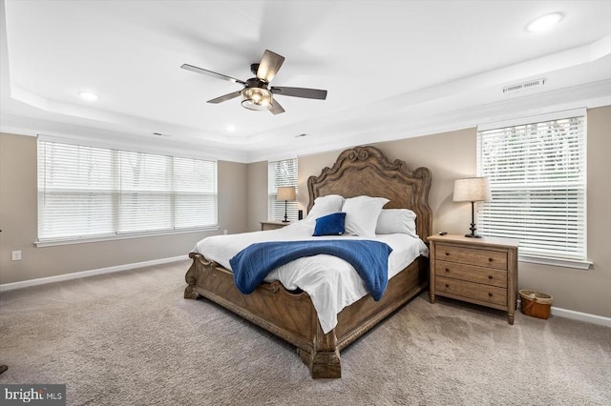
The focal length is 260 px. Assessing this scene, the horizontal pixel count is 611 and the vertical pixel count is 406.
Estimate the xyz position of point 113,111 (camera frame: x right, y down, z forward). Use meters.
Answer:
(-2.72, -1.29, 3.74)

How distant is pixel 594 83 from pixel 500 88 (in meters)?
0.81

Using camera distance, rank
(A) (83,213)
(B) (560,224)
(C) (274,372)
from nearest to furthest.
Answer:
(C) (274,372) → (B) (560,224) → (A) (83,213)

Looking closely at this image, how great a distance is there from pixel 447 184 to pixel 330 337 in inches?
103

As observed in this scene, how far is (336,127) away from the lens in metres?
4.17

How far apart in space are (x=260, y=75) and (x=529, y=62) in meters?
2.41

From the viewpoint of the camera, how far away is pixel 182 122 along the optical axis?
4270 millimetres

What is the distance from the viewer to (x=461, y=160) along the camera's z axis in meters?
3.35

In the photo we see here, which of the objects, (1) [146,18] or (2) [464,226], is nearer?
(1) [146,18]

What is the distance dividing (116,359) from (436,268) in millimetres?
3102

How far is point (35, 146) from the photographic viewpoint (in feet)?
12.2

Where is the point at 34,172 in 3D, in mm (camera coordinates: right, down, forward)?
(-3775, -433, 3689)

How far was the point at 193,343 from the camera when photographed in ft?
7.22

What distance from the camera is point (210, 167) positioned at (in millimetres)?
5691

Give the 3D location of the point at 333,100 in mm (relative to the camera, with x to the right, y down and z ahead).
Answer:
(356, -1299, 3348)

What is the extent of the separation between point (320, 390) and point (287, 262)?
863 mm

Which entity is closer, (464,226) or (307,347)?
(307,347)

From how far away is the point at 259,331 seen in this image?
7.89ft

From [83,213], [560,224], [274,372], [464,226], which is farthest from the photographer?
[83,213]

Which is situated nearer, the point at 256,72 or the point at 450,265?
the point at 256,72

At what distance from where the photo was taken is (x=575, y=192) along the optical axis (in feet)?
8.71

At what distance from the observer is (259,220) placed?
19.9ft

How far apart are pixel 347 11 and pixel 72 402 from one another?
2975 millimetres
